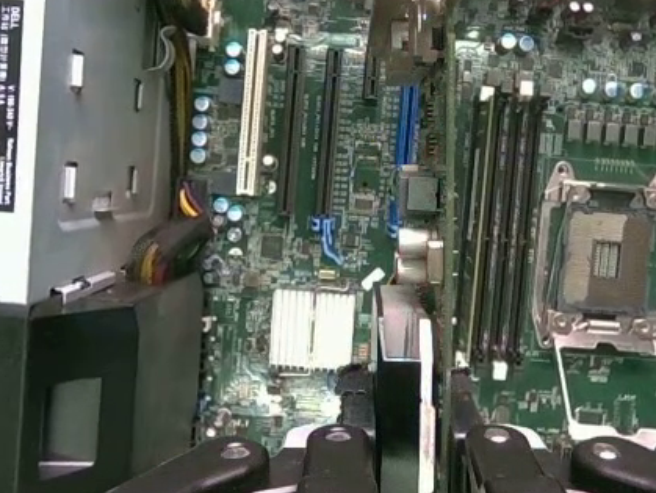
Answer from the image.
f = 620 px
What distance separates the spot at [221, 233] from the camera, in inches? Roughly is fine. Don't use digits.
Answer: Thirteen inches
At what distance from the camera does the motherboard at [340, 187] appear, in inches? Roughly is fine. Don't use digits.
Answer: Thirteen inches
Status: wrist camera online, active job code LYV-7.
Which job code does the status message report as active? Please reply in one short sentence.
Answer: The active job code is LYV-7.
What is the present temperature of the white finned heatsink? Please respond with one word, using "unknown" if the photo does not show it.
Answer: Unknown
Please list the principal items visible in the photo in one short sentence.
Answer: The photo shows a green circuit board with slots, a socket, a white heatsink and cables, along with a metal enclosure, black plastic housing and black gripper parts.
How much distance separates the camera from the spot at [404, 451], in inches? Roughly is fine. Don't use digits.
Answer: Five inches
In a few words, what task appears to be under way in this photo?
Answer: Computer hardware assembly or servicing
